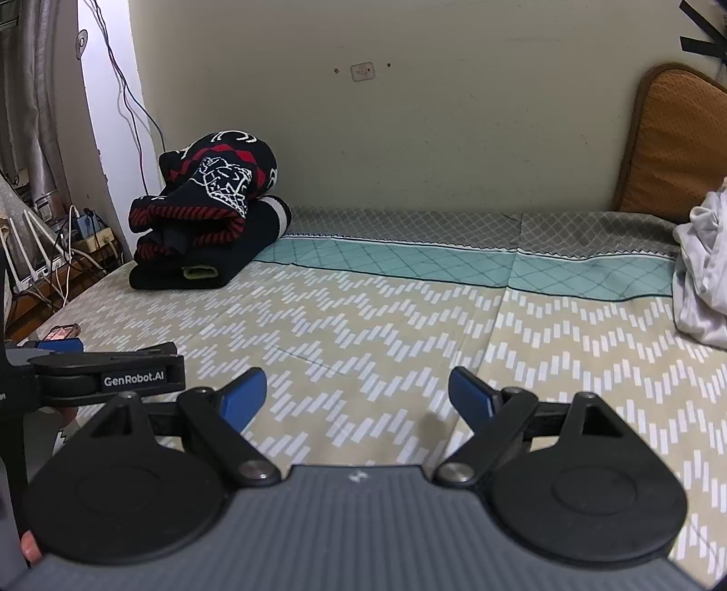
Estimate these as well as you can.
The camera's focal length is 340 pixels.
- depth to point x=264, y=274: 0.312 m
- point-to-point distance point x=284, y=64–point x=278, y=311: 0.315 m
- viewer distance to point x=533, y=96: 0.228 m
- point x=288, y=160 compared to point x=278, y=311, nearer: point x=278, y=311
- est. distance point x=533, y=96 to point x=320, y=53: 0.233 m
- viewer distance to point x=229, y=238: 0.297 m
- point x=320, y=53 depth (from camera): 0.306 m
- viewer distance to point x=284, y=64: 0.334 m
